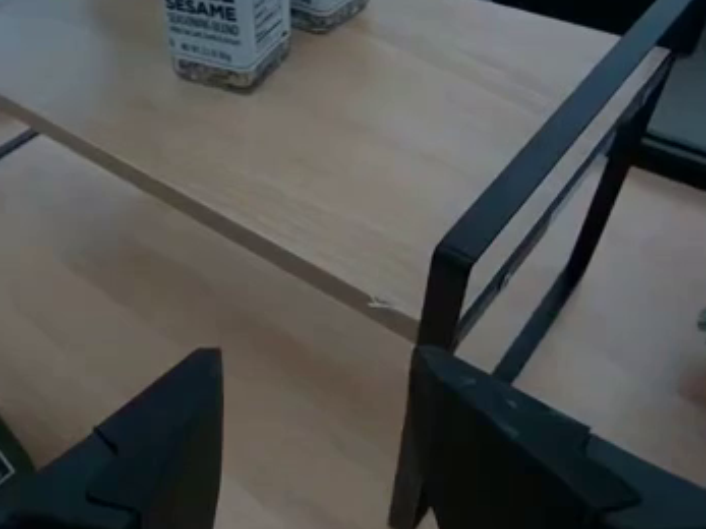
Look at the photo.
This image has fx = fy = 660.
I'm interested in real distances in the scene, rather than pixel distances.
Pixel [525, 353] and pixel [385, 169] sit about 0.17 m from each other.
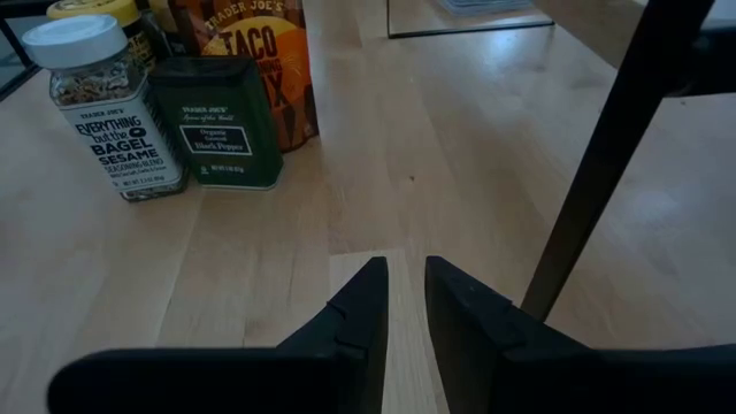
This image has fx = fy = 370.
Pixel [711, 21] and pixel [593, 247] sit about 0.18 m from each other.
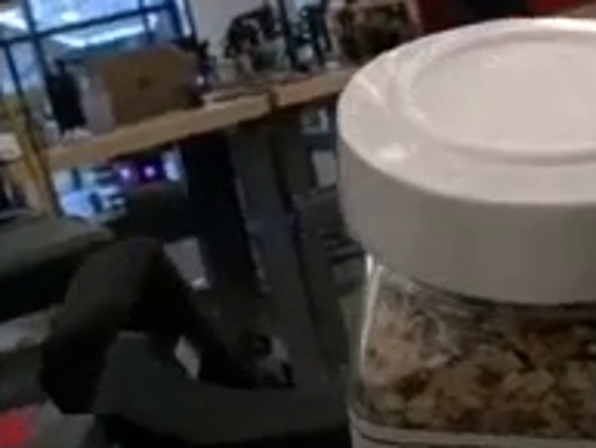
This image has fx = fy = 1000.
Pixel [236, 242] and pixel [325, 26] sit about 0.82 m from each other.
